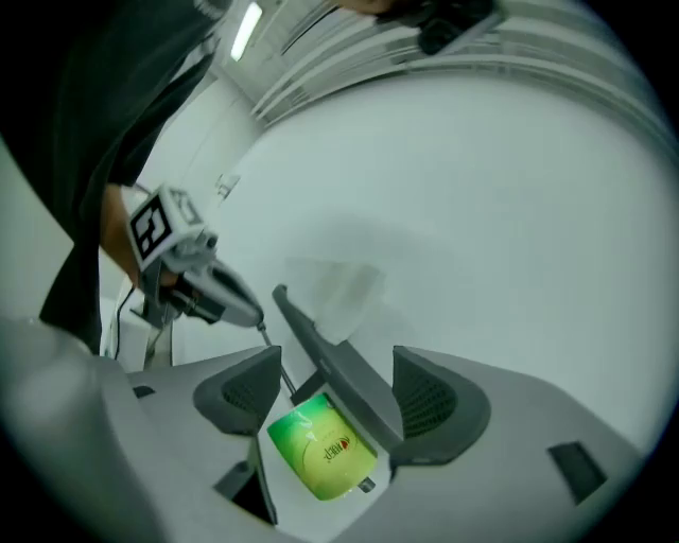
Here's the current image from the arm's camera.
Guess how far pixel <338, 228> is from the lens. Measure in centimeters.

approx. 34.7 cm

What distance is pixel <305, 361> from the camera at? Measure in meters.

approx. 0.269 m

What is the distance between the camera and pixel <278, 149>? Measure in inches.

approx. 41.2 in

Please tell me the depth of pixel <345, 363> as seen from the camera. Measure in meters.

approx. 0.161 m

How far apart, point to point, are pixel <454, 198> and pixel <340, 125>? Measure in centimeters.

approx. 73.6 cm

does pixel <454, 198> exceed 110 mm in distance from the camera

yes

